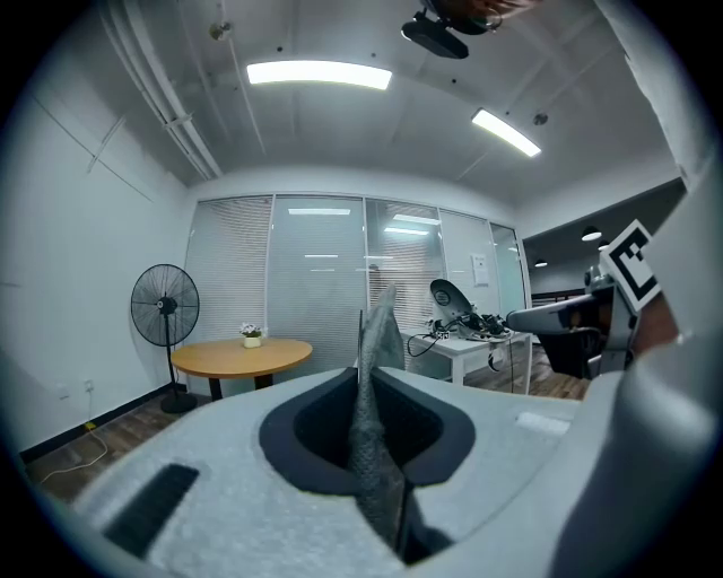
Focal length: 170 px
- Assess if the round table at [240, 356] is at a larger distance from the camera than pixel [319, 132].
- No
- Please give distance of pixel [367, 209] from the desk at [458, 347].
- Approximately 1.76 m
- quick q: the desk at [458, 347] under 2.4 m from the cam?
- Yes
